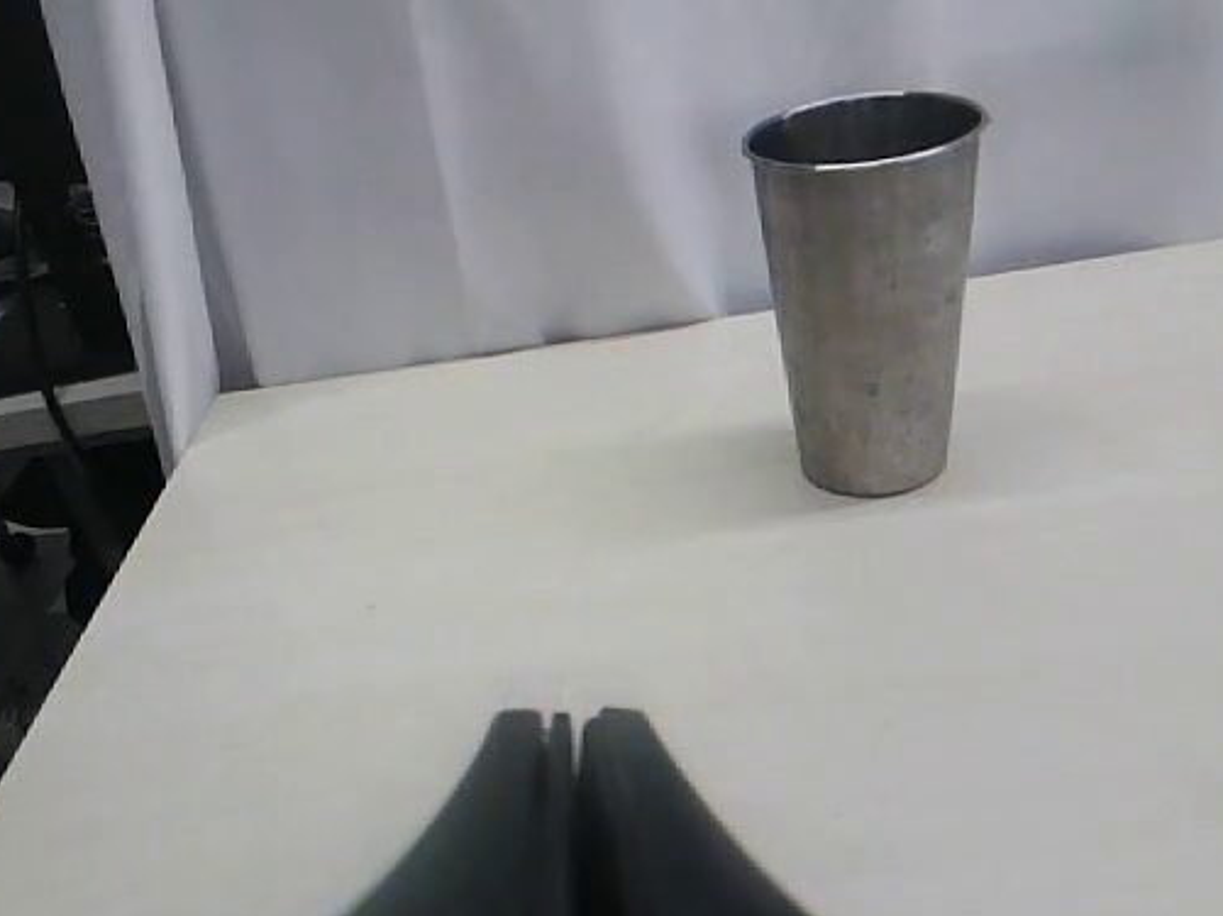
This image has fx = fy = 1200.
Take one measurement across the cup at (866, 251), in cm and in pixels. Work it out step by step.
Actual size: about 16.1 cm
Edge pixels: (866, 96), (866, 494)
Apparent size = 494 - 96 = 398 px
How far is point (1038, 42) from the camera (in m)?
0.610
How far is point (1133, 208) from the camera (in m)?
0.656
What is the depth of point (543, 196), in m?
0.636
